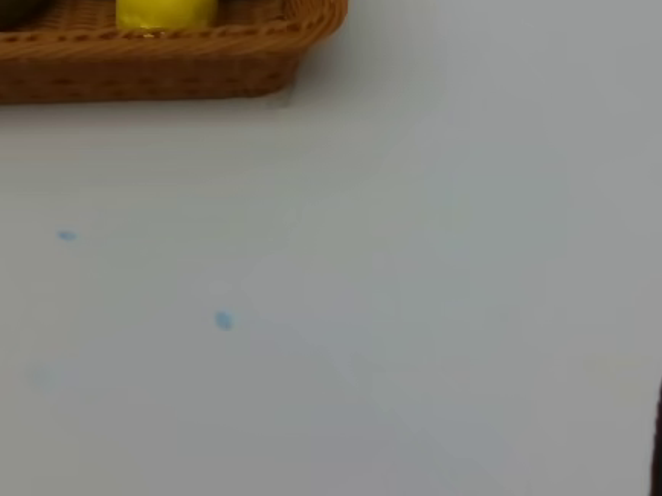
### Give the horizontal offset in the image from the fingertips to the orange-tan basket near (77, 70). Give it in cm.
11.2 cm to the left to line up with the orange-tan basket near (77, 70).

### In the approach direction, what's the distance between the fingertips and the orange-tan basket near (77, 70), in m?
0.394 m more.

